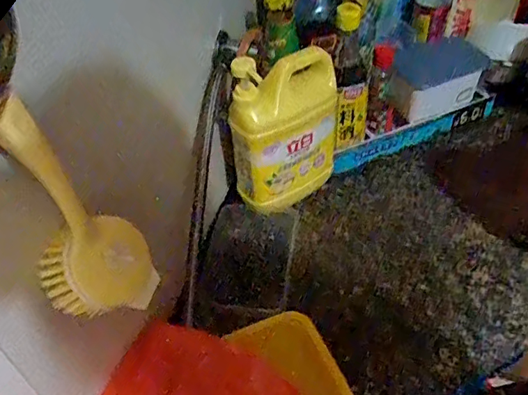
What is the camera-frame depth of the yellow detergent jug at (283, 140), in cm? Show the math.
Edges: (283, 57), (283, 210)
Actual span across the view ~ 20.8 cm
Apparent span = 210 - 57 = 153 px
Focal length ~ 510 px
Distance = focal length * actual span / apparent span = 510 * 20.8 / 153 = 69.3 cm
